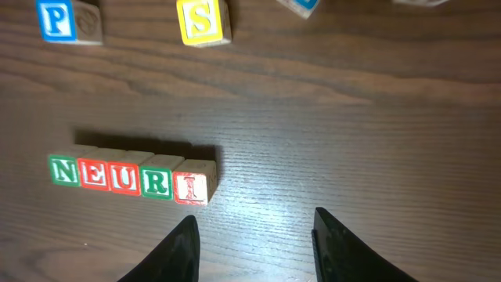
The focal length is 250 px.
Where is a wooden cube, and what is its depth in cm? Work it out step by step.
Position in the image: (193, 176)
Opposite edges: (195, 160), (195, 204)
Apparent size = 204 - 160 = 44 px
Actual size ≈ 3.9 cm
Depth = focal length × actual size / apparent size = 250 × 3.9 / 44 = 22.2 cm
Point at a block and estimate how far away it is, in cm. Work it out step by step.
Position in the image: (202, 14)
Opposite edges: (180, 25), (229, 18)
Apparent size = √((229 - 180)² + (25 - 18)²) = 49 px
Actual size ≈ 3.6 cm
Depth = focal length × actual size / apparent size = 250 × 3.6 / 49 = 18.4 cm
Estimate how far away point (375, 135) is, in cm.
20.5
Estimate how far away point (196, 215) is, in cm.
25.6
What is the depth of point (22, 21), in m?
0.229
